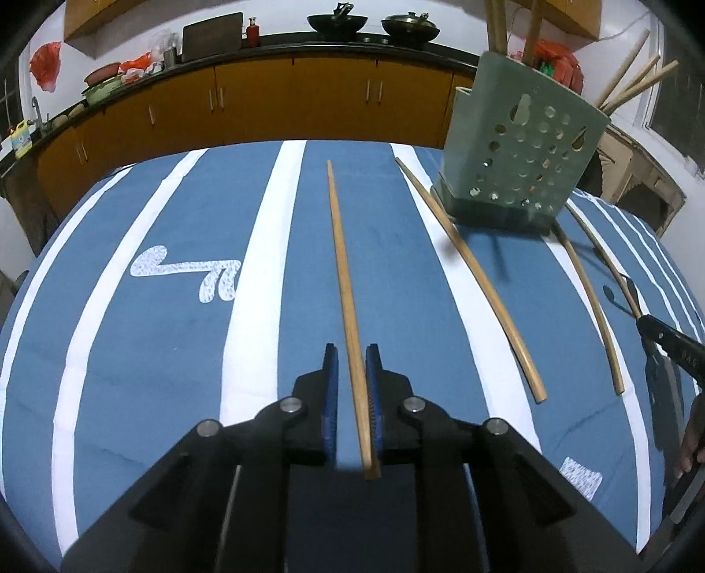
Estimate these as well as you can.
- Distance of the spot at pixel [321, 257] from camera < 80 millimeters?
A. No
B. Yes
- A.
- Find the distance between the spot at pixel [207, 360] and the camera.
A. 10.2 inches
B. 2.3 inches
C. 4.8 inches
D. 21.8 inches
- C.
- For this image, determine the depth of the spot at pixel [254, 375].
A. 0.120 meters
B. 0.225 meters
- A.
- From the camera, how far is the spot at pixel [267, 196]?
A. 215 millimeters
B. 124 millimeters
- A.
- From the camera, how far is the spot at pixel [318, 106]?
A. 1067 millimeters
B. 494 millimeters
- A.
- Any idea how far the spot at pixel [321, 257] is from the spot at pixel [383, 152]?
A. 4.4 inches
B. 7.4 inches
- B.
